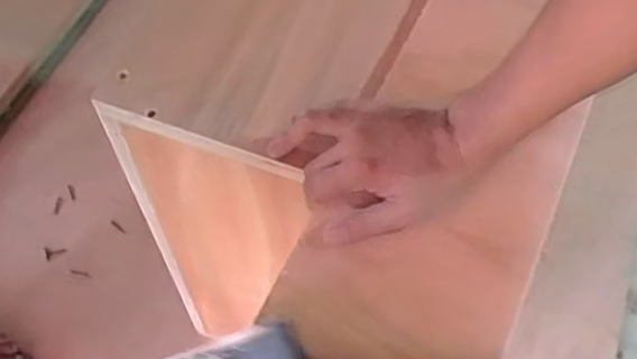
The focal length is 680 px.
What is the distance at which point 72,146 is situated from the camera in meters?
1.297

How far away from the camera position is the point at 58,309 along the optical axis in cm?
117.1

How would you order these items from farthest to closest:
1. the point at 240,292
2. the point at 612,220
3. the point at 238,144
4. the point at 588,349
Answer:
the point at 612,220, the point at 588,349, the point at 240,292, the point at 238,144

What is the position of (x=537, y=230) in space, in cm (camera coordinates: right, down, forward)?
(16.5, 3.8, 51.2)

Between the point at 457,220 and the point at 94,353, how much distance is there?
84.8cm

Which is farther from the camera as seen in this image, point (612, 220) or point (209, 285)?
point (612, 220)

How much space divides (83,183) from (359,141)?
0.902 m

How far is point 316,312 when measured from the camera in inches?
18.72

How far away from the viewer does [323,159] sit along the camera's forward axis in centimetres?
52.1

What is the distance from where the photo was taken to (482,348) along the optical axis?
1.519 feet

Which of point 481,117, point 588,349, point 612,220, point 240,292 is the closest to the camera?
point 481,117

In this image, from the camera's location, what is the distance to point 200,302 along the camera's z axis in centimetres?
96.4

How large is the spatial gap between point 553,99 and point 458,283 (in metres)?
0.153

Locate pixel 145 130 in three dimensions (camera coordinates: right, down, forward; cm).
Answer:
(-15.1, -4.3, 59.6)

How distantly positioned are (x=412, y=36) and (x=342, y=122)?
12.6 centimetres

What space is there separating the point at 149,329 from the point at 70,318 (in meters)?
0.136

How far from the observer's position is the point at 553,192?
1.734 ft

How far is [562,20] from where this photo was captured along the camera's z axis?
381 millimetres

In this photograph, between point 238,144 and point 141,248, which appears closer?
point 238,144

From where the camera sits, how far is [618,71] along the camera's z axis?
38.9cm

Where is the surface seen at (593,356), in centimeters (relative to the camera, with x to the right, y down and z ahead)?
(46.9, 30.1, 116.1)

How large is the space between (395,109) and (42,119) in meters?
0.978

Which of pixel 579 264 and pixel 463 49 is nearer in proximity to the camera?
pixel 463 49
